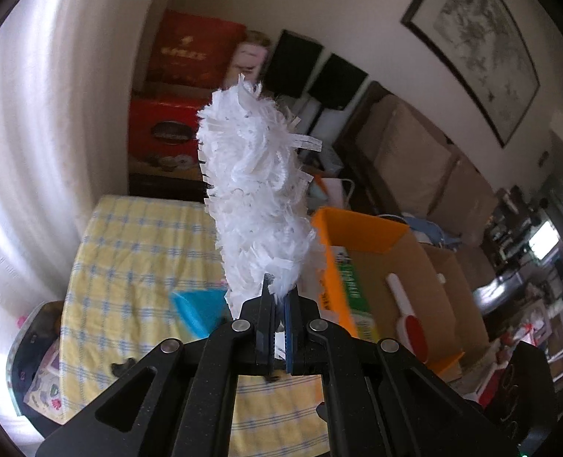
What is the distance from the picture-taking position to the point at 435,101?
94.8cm

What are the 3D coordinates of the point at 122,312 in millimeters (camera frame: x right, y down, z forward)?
(-186, 100, 207)

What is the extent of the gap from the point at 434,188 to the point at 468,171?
1.569ft

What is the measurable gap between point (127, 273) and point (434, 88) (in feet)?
4.930

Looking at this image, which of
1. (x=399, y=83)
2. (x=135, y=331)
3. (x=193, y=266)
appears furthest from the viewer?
(x=399, y=83)

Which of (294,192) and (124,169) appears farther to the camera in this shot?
(124,169)

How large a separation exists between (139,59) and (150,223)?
43.8 cm

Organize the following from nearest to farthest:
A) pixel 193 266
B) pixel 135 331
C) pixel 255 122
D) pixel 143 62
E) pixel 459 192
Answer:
pixel 255 122 < pixel 135 331 < pixel 193 266 < pixel 143 62 < pixel 459 192

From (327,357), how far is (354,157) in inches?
38.77

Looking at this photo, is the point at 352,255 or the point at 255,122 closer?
the point at 255,122

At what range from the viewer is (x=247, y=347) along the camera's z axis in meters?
0.071

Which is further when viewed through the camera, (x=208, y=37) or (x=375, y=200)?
(x=375, y=200)

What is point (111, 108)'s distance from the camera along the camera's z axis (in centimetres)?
29.0

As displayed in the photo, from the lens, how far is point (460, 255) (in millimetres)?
1185

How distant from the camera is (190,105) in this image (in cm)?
45.9

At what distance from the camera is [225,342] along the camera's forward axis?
0.067m

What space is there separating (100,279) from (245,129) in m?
0.260

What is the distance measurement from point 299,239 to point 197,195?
574 millimetres

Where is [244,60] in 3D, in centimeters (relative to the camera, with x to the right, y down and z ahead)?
(-10.2, -46.9, 50.3)

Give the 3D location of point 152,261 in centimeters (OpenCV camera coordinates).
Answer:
(-17.1, 4.5, 26.5)

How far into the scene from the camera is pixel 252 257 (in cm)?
11.0

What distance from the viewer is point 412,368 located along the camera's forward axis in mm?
52

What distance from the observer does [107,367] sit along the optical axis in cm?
15.9
